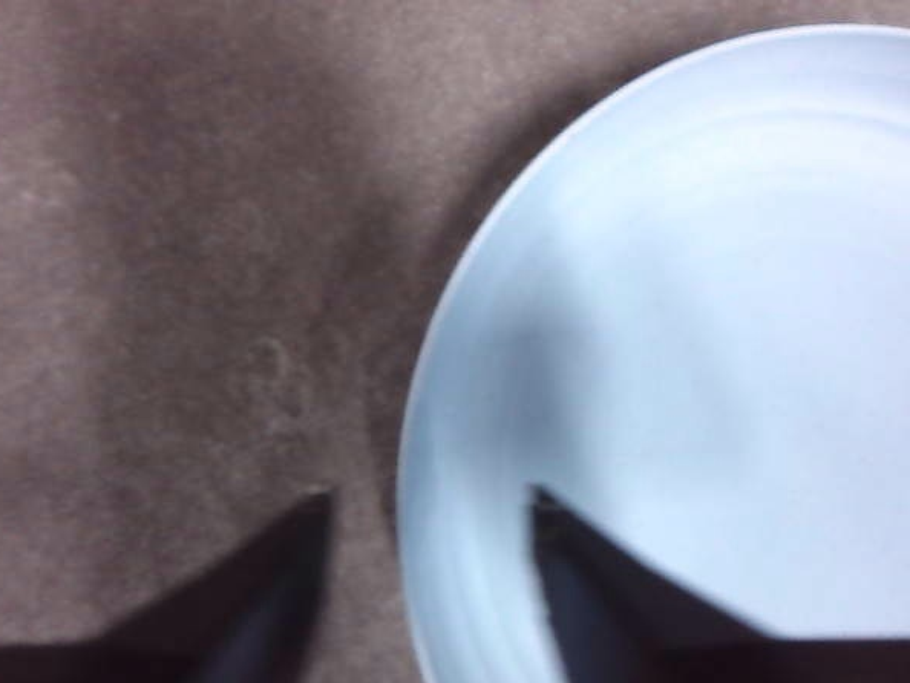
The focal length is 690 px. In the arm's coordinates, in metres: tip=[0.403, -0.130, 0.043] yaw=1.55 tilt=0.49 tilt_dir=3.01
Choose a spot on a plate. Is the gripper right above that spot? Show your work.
Plate: at (667, 337)
Where the gripper would land: (427, 505)
Gap right in the image: about 0.057 m
Gap up in the image: about 0.037 m
Image right, in the arm's axes = (cos(yaw), sin(yaw)) = (cos(1.55), sin(1.55)) = (0.021, 1.000)
Image up, in the arm's axes = (-sin(yaw), cos(yaw)) = (-1.000, 0.021)
Move = gap right * image right + gap up * image up = 0.057 * (0.021, 1.000) + 0.037 * (-1.000, 0.021) = (-0.036, 0.058) m
New position = tip + move = (0.403, -0.130) + (-0.036, 0.058) = (0.367, -0.072) m
Length of the move = sqrt((-0.036)^2 + 0.058^2) = 0.068 m
Lined up (within 0.02 m)? 0.068 >= 0.02, so no
